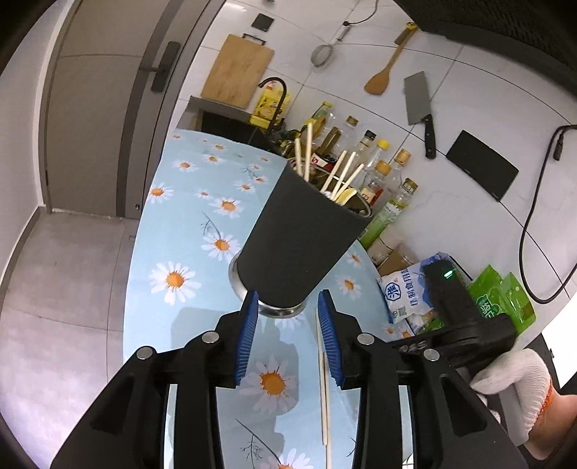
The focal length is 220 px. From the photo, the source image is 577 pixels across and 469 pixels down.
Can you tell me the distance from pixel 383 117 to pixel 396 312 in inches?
22.13

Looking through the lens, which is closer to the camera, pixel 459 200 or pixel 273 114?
pixel 459 200

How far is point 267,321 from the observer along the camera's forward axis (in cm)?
26.0

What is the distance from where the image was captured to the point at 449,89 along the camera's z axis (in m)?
0.37

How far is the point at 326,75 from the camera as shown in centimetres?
83.2

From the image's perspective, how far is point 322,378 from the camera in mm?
229

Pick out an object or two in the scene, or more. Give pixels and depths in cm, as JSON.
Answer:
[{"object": "salt bag", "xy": [407, 292], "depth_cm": 39.6}, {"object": "cleaver", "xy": [419, 108], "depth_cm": 44.6}, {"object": "daisy-print tablecloth", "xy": [180, 224], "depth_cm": 30.5}, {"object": "dark utensil holder", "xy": [299, 235], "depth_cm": 20.7}]

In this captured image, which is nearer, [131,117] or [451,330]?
[451,330]

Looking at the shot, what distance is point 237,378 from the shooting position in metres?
0.07

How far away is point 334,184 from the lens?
26.9 cm

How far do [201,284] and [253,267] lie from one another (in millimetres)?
70

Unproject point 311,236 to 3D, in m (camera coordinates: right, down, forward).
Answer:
(0.019, -0.004, 0.204)

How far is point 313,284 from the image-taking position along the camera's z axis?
0.859 feet

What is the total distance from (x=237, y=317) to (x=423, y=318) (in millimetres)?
422

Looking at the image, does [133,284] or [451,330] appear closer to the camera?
[451,330]

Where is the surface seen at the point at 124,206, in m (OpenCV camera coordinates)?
(-1.094, -0.232, 1.165)

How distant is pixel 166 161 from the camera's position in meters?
0.41

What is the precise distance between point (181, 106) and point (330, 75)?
0.75 metres
